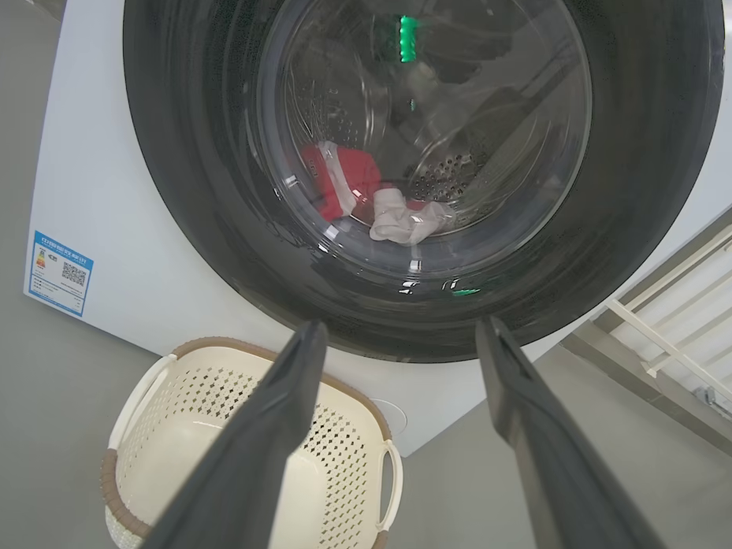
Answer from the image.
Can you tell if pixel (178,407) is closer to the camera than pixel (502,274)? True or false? False.
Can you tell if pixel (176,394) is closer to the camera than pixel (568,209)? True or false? False.
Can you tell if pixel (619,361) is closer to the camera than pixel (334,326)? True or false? False.
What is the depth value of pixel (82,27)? 349mm.
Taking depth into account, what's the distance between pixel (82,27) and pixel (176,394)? 402mm.
